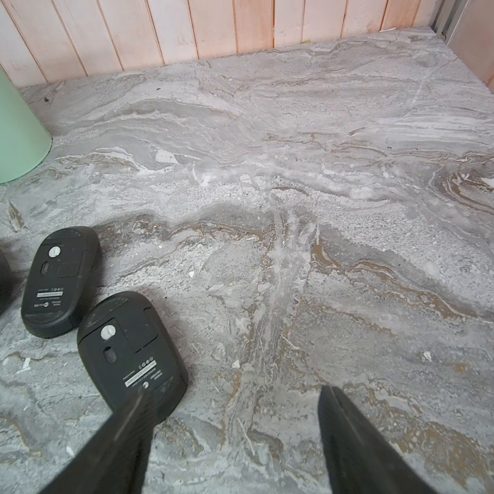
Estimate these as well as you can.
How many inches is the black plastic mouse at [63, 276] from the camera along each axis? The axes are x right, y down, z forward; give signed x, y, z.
(-6.0, 1.1, 9.5)
